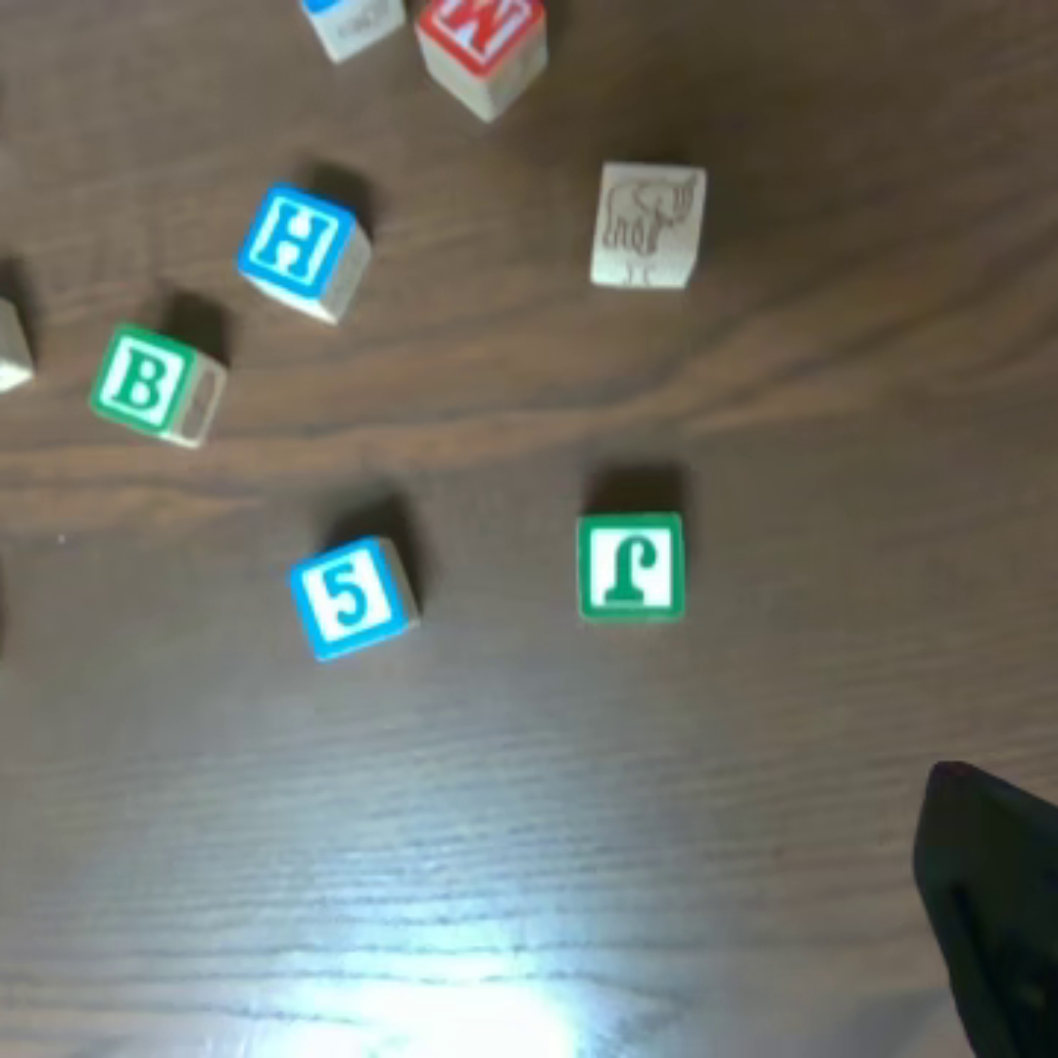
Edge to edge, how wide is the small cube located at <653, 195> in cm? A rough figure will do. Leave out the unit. 3
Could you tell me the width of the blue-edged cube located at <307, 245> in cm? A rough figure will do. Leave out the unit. 4
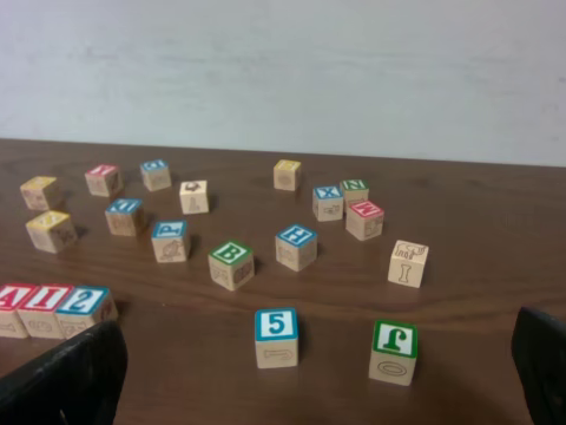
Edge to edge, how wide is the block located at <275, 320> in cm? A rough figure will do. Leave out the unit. 3
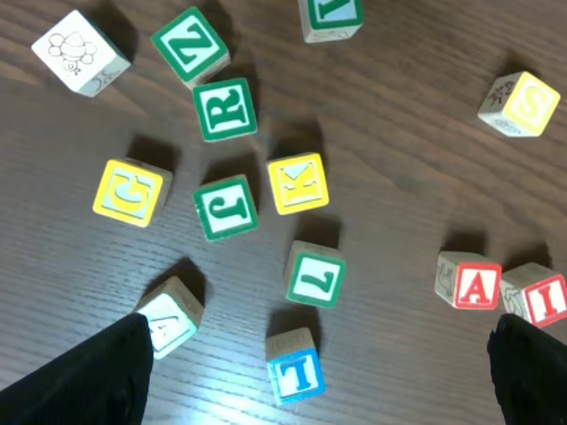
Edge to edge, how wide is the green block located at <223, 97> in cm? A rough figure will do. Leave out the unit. 3
